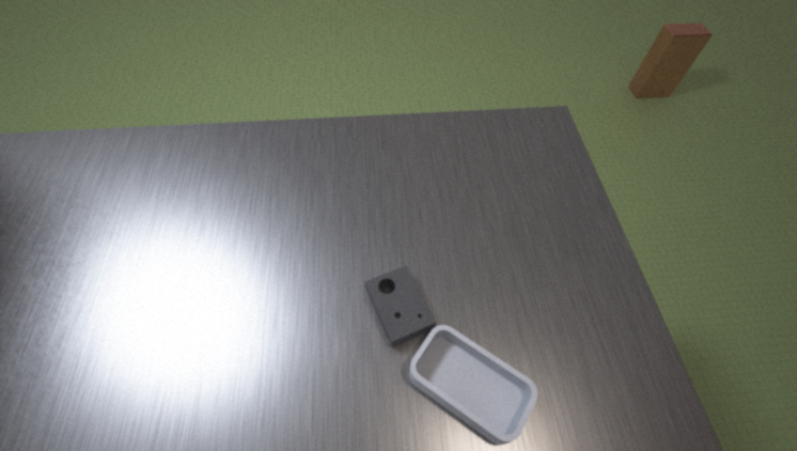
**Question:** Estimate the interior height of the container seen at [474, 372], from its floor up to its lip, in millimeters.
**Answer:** 21 mm.

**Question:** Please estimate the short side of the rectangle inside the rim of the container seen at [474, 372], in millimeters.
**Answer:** 50 mm.

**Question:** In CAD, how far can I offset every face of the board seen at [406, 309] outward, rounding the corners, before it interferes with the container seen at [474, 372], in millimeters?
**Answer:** 5 mm.

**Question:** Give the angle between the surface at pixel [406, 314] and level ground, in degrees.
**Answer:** 0°.

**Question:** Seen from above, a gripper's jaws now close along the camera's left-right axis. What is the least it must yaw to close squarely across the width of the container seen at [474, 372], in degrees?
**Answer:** 56°.

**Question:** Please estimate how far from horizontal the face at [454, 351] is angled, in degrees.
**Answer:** 1°.

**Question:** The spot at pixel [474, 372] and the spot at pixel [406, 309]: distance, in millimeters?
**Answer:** 88 mm.

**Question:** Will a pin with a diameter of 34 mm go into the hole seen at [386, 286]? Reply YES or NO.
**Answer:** NO.

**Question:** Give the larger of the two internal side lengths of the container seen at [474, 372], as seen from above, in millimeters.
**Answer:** 100 mm.

